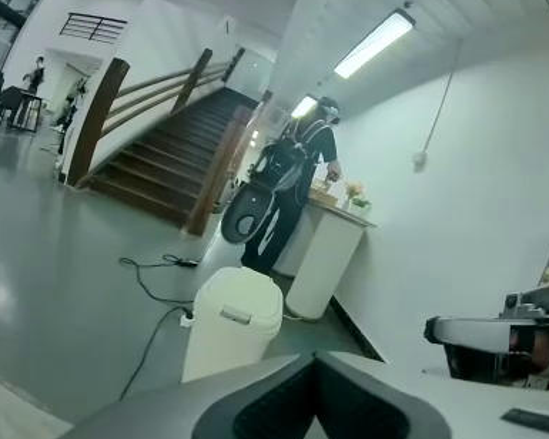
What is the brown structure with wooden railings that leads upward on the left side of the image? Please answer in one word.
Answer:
Staircase
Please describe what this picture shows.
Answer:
The picture shows a tilted indoor view of a person standing at a white counter near a wooden staircase, with a white lidded bin and a black cable on the floor and parts of a gripper in the foreground.
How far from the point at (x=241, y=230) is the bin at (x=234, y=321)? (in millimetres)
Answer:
1145
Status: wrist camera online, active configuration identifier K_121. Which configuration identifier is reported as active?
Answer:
The identifier is K_121.
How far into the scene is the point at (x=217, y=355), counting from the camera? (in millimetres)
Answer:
465
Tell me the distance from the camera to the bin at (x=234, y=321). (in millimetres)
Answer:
445
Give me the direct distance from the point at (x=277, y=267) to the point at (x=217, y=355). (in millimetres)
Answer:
1600
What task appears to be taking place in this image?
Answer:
A person wearing equipment on their back appears to be handling something at a counter.
